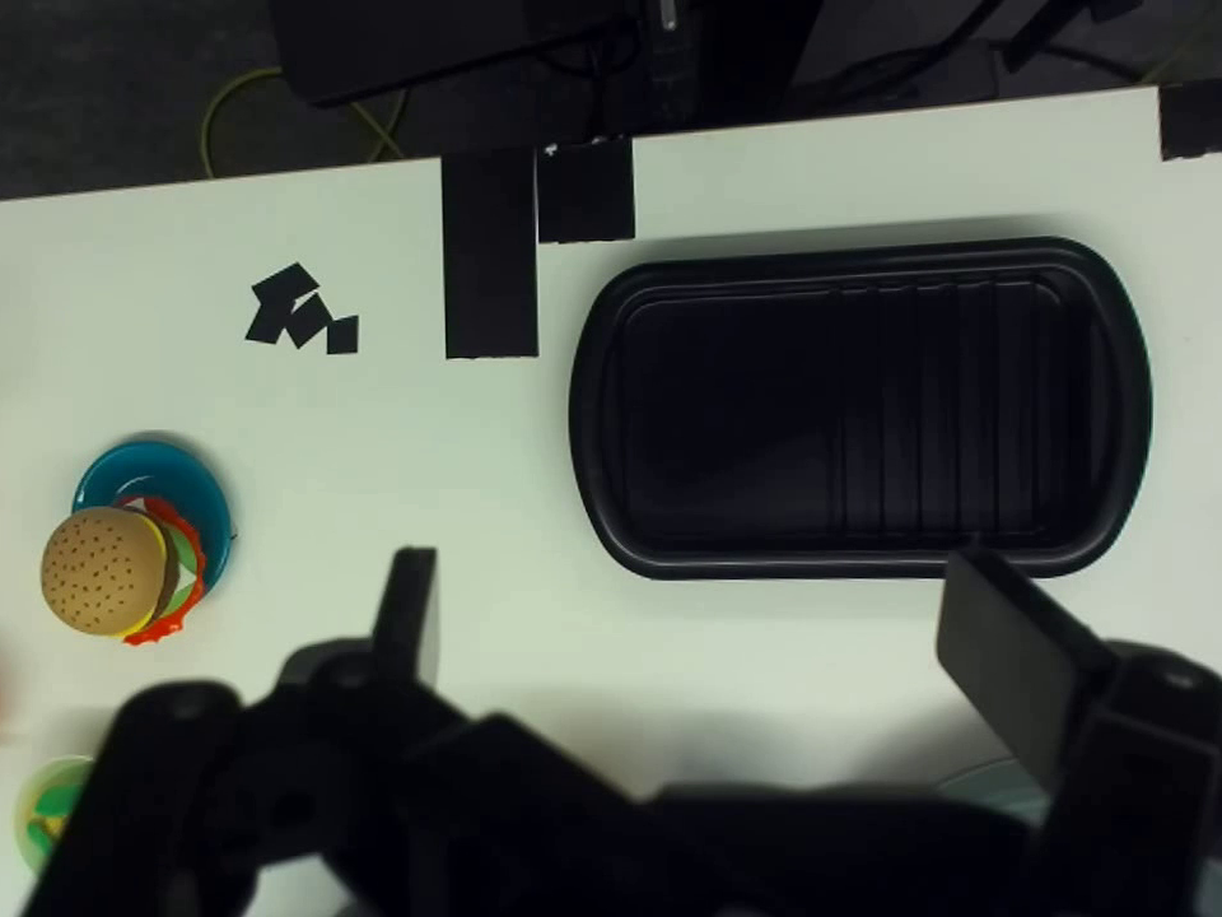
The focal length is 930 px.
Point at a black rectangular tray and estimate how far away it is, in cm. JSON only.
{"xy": [730, 422], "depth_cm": 46.2}
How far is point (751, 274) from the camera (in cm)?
43.8
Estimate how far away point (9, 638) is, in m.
0.554
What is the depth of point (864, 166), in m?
0.441
